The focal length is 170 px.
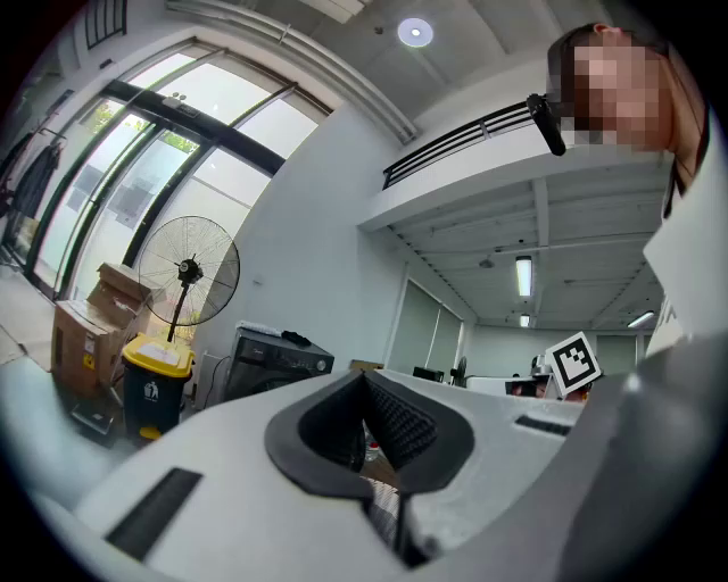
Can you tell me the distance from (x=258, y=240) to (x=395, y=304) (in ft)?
6.623

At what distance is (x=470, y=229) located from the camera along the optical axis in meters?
1.895

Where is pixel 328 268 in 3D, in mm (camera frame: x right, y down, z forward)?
(-375, -203, 1907)

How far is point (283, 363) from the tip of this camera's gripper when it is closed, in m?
0.930

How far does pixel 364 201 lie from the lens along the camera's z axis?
2.274 meters

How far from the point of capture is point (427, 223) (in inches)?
82.12

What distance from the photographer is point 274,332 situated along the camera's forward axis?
1.082 metres

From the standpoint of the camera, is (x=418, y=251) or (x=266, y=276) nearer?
(x=266, y=276)

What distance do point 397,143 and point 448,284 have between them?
3196 millimetres

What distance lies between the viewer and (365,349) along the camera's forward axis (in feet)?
7.291

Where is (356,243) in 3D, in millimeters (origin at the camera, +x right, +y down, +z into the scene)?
(-63, -555, 2173)

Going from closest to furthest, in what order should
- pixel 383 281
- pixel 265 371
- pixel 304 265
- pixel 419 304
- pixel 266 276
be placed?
1. pixel 265 371
2. pixel 266 276
3. pixel 304 265
4. pixel 383 281
5. pixel 419 304

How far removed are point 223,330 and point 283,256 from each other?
34.71 inches

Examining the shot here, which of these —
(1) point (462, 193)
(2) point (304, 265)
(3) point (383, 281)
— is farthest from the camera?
(3) point (383, 281)

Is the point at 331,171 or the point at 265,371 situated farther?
the point at 331,171

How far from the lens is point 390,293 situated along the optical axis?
2.561 m

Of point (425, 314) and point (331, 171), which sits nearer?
point (331, 171)

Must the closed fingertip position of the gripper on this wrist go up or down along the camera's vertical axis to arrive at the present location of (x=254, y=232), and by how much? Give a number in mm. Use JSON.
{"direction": "up", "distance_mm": 562}

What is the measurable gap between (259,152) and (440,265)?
10.675ft

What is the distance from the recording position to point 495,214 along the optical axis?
1.536 meters

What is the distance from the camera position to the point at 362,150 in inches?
89.64

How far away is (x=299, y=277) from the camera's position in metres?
1.699

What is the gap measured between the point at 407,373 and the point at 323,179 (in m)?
3.532

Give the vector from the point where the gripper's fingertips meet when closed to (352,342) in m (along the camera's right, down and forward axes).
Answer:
(-0.126, 0.648, 1.978)

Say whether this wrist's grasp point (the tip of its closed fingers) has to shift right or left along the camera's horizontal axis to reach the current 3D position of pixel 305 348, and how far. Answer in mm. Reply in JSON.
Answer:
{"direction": "left", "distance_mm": 367}

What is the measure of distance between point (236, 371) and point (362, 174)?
8.793 ft

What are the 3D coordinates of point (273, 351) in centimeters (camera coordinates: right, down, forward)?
(-46.4, 34.4, 81.9)
